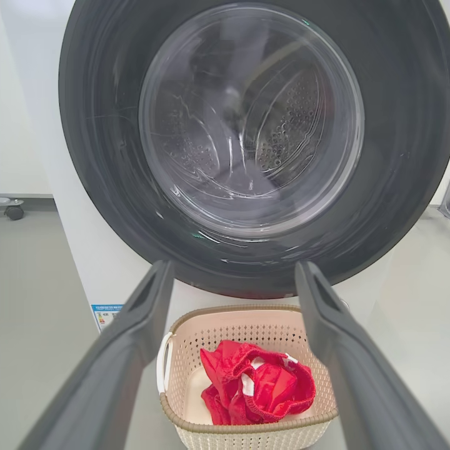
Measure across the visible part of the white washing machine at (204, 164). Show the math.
Actual span ≈ 51.4 cm
Opposite edges: (44, 164), (446, 164)
Span in pixels = 446 − 44 = 402 px
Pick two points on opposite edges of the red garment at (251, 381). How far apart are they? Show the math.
Actual span ≈ 15.0 cm
Opposite edges: (213, 383), (313, 380)
Span in pixels = √((313 − 213)² + (383 − 380)²) = 100 px
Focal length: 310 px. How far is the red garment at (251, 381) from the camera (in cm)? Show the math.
Distance = focal length × actual span / span in pixels = 310 × 15.0 / 100 = 46.5 cm
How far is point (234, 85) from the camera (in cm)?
42.9
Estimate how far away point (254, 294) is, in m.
0.48
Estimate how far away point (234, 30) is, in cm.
37.8
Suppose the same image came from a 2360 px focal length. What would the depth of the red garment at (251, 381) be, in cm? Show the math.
Distance = focal length × actual span / span in pixels = 2360 × 15.0 / 100 = 354.0 cm
